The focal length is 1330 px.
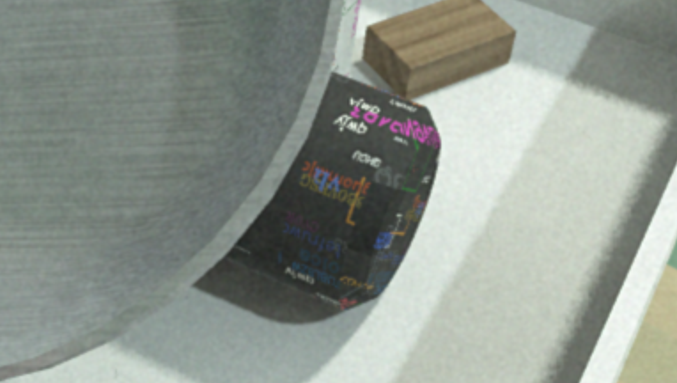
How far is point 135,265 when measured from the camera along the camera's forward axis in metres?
0.323

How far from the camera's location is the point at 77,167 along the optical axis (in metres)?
0.347

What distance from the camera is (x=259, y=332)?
1.323ft

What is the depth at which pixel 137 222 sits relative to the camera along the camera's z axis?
0.335 meters

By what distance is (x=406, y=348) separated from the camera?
15.91 inches

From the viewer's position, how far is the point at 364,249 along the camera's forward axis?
1.226ft
